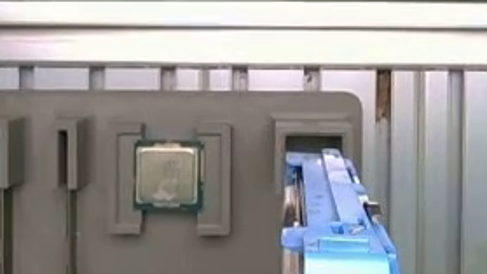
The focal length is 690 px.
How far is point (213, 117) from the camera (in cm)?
37.6
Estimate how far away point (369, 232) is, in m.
0.162
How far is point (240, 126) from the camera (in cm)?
37.7
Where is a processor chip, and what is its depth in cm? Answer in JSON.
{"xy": [168, 166], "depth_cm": 36.6}
